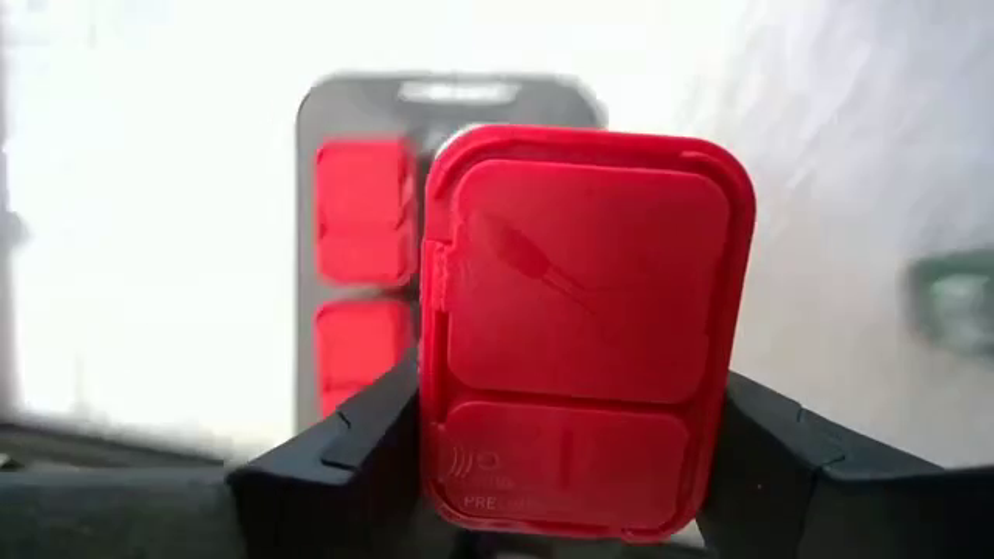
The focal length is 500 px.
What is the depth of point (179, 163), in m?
0.334
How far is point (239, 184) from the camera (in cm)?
33.0
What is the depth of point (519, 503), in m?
0.081
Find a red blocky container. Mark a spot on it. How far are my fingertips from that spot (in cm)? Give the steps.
Where the fingertips would meet: pixel (548, 372), depth ≈ 11.0 cm
Red blocky container: pixel (587, 224), depth ≈ 7.1 cm
Ahead = object depth - fingertip depth = 7.1 - 11.0 = -3.9 cm
Right of the fingertips ≈ 0.2 cm
Down from the fingertips ≈ -2.8 cm
Distance = sqrt(ahead^2 + right^2 + down^2) = sqrt((-3.9)^2 + 0.2^2 + (-2.8)^2) = 4.8 cm
